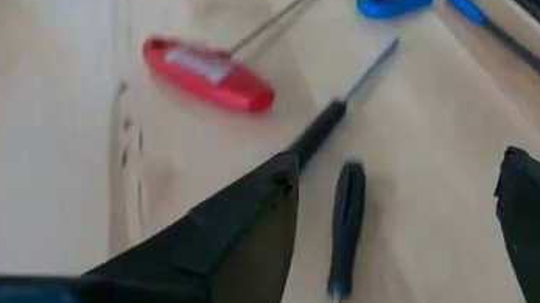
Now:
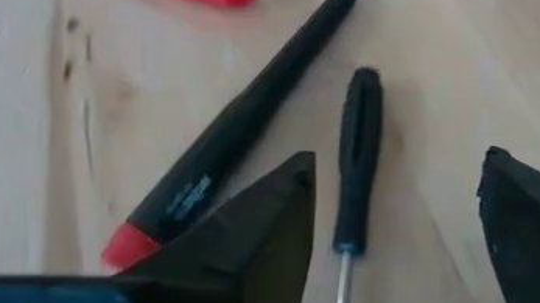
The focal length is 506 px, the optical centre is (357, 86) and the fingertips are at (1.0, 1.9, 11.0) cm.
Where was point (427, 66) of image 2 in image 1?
[399, 162]
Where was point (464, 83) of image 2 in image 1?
[427, 175]
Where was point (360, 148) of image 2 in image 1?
[348, 216]
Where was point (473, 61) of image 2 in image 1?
[434, 159]
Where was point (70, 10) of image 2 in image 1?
[126, 112]
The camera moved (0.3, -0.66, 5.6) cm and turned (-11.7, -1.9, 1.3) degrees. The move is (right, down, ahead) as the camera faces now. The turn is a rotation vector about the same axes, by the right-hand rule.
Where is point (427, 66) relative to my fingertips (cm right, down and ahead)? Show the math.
In image 1: (399, 162)
Lens distortion: small, but the point shifts too little to triangulate reliably
Estimated depth ~ 16.3 cm
Right of the camera = (x - centre x) * depth / focal length = (427 - 357) * 16.3 / 506 = 2.3 cm
Down from the camera = (y - centre y) * depth / focal length = (66 - 86) * 16.3 / 506 = -0.6 cm
From the fingertips = (right, down, depth) - fingertips = (2.3, -0.6, 16.3) - (1.0, 1.9, 11.0) = (1.3, -2.5, 5.3) cm
Would closing now pinch that exact spot? no
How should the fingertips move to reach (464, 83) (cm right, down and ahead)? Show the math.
In image 1: (427, 175)
Lens distortion: small
Corrected for the turn = (427, 175) rotated by (11.7, 1.9, -1.3) degrees = (444, 69)
Shift in x = 444 - 464 = -20 px
Pixels from centre = 444 - 357 = 87 px
Depth = (focal length * move right - pixels from centre * move ahead) / shift = (506 * 0.3 - 87 * 5.6) / (-20) = (151.8 - 487.2) / (-20) = -335.4 / (-20) = 16.8 cm
Right of the camera = (x - centre x) * depth / focal length = (464 - 357) * 16.8 / 506 = 3.6 cm
Down from the camera = (y - centre y) * depth / focal length = (83 - 86) * 16.8 / 506 = -0.1 cm
From the fingertips = (right, down, depth) - fingertips = (3.6, -0.1, 16.8) - (1.0, 1.9, 11.0) = (2.6, -2.0, 5.8) cm
Would closing now pinch that exact spot? no
